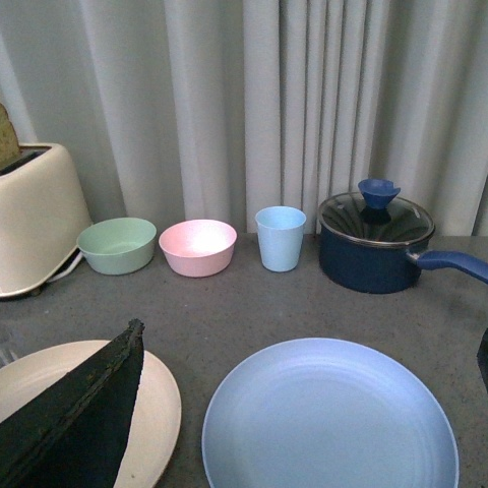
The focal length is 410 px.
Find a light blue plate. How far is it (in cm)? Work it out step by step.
Location: (311, 412)
Opposite edges: (206, 412), (443, 412)
Apparent size = 443 - 206 = 237 px
Real size ~ 22.1 cm
Depth = focal length * real size / apparent size = 410 * 22.1 / 237 = 38.2 cm
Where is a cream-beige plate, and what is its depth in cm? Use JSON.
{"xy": [11, 386], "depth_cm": 40.1}
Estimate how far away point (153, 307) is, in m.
0.541
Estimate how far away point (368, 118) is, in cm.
61.3
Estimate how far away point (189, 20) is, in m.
0.542
